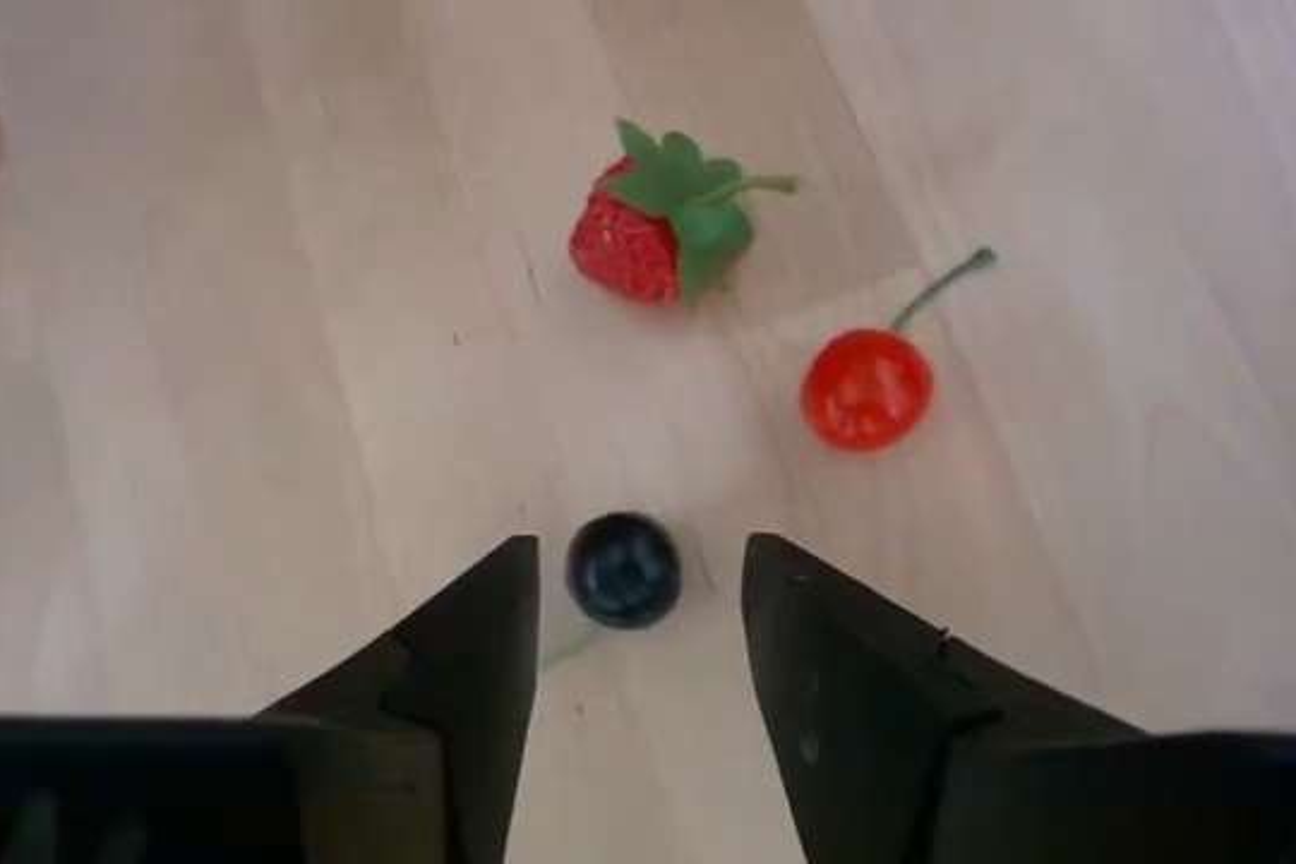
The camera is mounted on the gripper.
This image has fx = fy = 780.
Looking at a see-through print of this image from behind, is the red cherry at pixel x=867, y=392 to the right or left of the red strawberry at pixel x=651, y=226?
left
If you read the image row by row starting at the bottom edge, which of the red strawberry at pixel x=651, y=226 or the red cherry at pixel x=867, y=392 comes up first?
the red cherry
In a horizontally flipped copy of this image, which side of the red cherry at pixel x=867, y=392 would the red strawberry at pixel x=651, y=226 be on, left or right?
right
